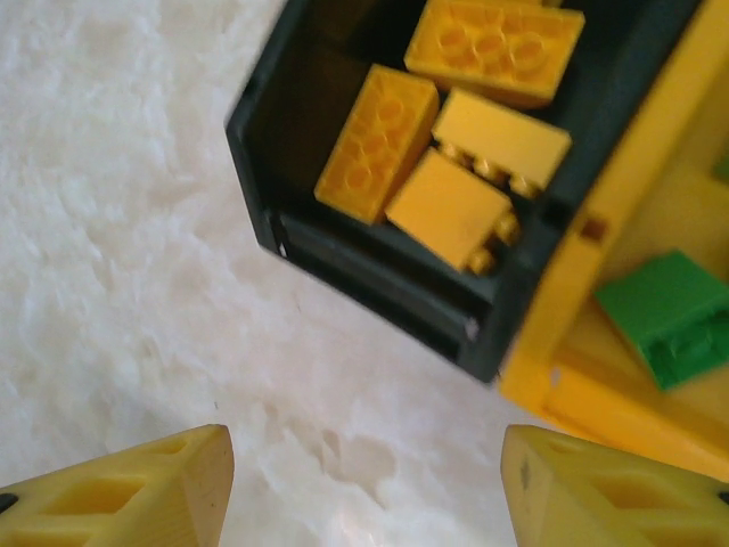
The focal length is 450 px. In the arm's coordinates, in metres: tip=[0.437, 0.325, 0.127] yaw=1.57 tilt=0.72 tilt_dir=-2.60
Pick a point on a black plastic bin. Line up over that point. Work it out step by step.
Black plastic bin: pixel (376, 268)
Where the gripper would land: (471, 394)
Gap right in the picture: about -0.024 m
Gap up in the picture: about 0.050 m
Picture right, in the arm's axes = (cos(yaw), sin(yaw)) = (cos(1.57), sin(1.57)) = (0.001, 1.000)
Picture up, in the arm's axes = (-sin(yaw), cos(yaw)) = (-1.000, 0.001)
Move = gap right * picture right + gap up * picture up = -0.024 * (0.001, 1.000) + 0.050 * (-1.000, 0.001) = (-0.050, -0.024) m
Goal = tip + move = (0.437, 0.325) + (-0.050, -0.024) = (0.387, 0.301) m
Distance to move = sqrt((-0.050)^2 + (-0.024)^2) = 0.055 m
Lined up before the move (within 0.02 m)? 0.055 >= 0.02, so no
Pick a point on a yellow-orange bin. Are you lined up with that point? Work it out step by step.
Yellow-orange bin: pixel (615, 217)
Where the gripper would land: (471, 394)
Gap right in the picture: about 0.053 m
Gap up in the picture: about 0.051 m
Picture right, in the arm's axes = (cos(yaw), sin(yaw)) = (cos(1.57), sin(1.57)) = (0.001, 1.000)
Picture up, in the arm's axes = (-sin(yaw), cos(yaw)) = (-1.000, 0.001)
Move = gap right * picture right + gap up * picture up = 0.053 * (0.001, 1.000) + 0.051 * (-1.000, 0.001) = (-0.051, 0.053) m
Goal = tip + move = (0.437, 0.325) + (-0.051, 0.053) = (0.386, 0.378) m
Distance to move = sqrt((-0.051)^2 + 0.053^2) = 0.074 m
Lined up (within 0.02 m)? 0.074 >= 0.02, so no
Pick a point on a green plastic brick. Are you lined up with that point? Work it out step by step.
Green plastic brick: pixel (670, 313)
Where the gripper would land: (471, 394)
Gap right in the picture: about 0.070 m
Gap up in the picture: about 0.030 m
Picture right, in the arm's axes = (cos(yaw), sin(yaw)) = (cos(1.57), sin(1.57)) = (0.001, 1.000)
Picture up, in the arm's axes = (-sin(yaw), cos(yaw)) = (-1.000, 0.001)
Move = gap right * picture right + gap up * picture up = 0.070 * (0.001, 1.000) + 0.030 * (-1.000, 0.001) = (-0.030, 0.070) m
Goal = tip + move = (0.437, 0.325) + (-0.030, 0.070) = (0.407, 0.395) m
Distance to move = sqrt((-0.030)^2 + 0.070^2) = 0.076 m
Lined up (within 0.02 m)? 0.076 >= 0.02, so no
